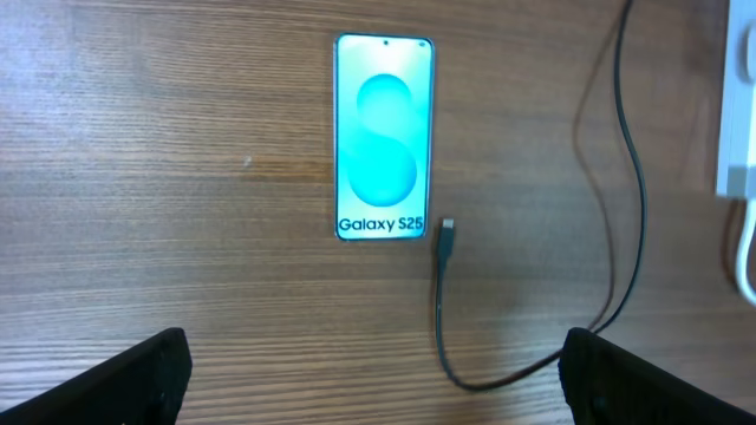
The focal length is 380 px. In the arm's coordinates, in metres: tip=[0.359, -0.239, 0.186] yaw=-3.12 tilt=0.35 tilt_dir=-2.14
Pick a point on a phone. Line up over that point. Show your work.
Phone: pixel (382, 63)
Going straight down, the gripper lands at: (323, 215)
Offset right in the picture ~ 0.040 m
Offset up in the picture ~ 0.108 m
Picture right, in the arm's axes = (cos(yaw), sin(yaw)) = (cos(-3.12), sin(-3.12)) = (-1.000, -0.022)
Picture up, in the arm's axes = (-sin(yaw), cos(yaw)) = (0.022, -1.000)
Move = offset right * picture right + offset up * picture up = 0.040 * (-1.000, -0.022) + 0.108 * (0.022, -1.000) = (-0.038, -0.109) m
New position = tip + move = (0.359, -0.239) + (-0.038, -0.109) = (0.321, -0.348) m
Distance to move = sqrt((-0.038)**2 + (-0.109)**2) = 0.115 m
Lined up to begin with (within 0.02 m)? 0.115 >= 0.02, so no
